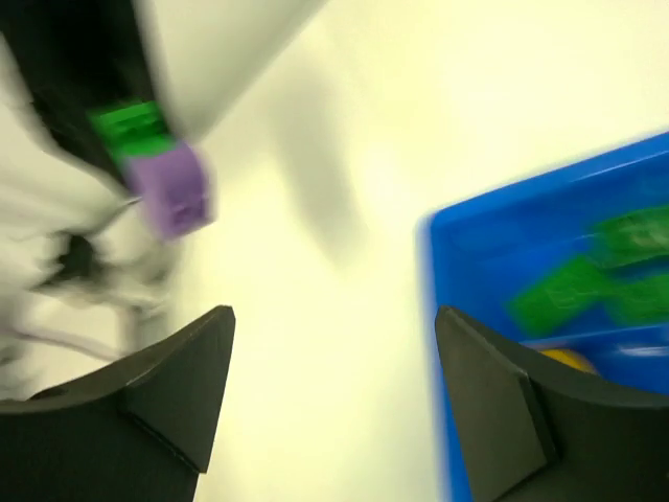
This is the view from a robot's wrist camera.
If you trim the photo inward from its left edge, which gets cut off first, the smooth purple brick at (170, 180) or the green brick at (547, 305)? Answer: the smooth purple brick
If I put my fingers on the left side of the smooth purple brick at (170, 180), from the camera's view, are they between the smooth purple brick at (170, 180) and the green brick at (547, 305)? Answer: no
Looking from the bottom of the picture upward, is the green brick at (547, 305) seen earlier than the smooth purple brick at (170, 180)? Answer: yes
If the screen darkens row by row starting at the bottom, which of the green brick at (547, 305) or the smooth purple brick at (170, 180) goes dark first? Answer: the green brick
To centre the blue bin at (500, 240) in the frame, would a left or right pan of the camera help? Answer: right
